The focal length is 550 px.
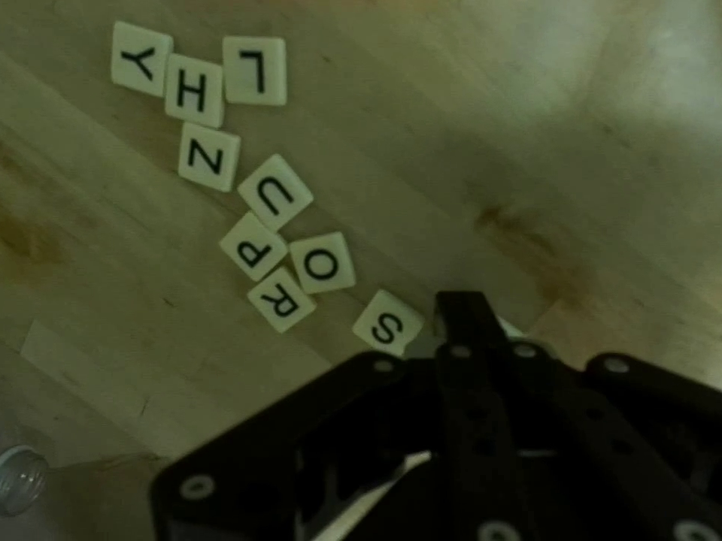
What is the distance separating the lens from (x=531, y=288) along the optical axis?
0.169 meters

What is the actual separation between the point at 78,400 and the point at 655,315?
0.747 feet

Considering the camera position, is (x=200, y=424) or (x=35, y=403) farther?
(x=35, y=403)

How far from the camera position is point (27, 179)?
20.3 cm

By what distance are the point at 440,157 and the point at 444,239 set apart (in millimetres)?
25

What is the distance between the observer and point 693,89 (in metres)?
0.139

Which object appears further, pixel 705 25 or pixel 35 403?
pixel 35 403

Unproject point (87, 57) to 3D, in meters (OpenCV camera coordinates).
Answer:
(-0.089, -0.069, 0.179)

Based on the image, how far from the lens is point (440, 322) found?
0.151m

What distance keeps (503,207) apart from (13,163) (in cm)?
17.5

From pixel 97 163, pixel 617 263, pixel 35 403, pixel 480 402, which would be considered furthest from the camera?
pixel 35 403

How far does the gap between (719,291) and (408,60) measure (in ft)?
0.354

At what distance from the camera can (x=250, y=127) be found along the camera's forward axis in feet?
0.566

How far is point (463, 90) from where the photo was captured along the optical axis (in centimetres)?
15.3

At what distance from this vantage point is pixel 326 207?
0.578 ft

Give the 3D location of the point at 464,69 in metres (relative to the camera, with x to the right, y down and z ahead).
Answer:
(0.028, -0.055, 0.151)

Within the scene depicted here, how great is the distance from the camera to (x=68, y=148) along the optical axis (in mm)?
193

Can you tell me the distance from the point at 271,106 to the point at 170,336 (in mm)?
99

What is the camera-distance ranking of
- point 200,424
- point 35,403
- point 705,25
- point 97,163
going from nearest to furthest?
1. point 705,25
2. point 97,163
3. point 200,424
4. point 35,403

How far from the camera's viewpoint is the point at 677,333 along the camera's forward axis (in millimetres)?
162

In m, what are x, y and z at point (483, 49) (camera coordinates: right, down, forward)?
(0.033, -0.059, 0.148)

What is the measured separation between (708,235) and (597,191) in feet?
0.102

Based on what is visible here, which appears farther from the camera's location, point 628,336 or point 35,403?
point 35,403
